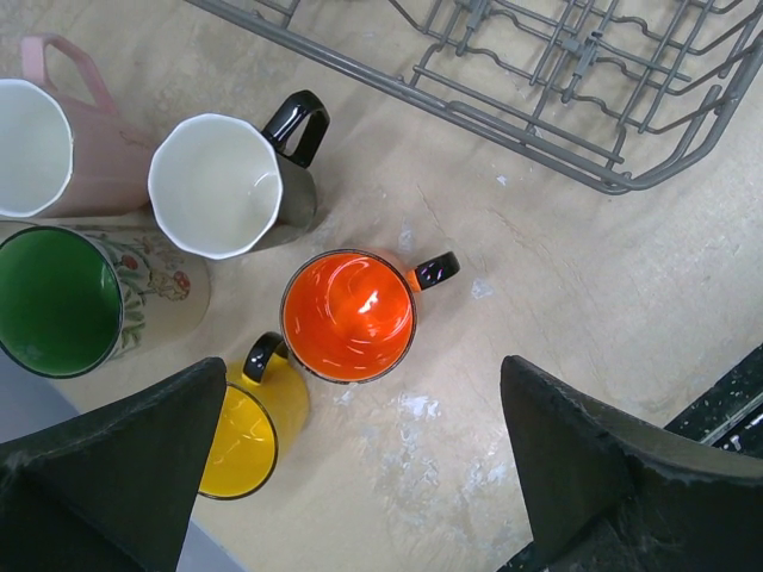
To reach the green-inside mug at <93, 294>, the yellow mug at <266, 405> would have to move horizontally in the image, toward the left.
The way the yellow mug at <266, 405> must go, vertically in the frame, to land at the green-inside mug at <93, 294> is up.
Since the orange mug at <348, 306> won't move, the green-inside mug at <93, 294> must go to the right in the image to meet it.
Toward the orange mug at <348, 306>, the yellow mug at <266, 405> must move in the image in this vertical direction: up.
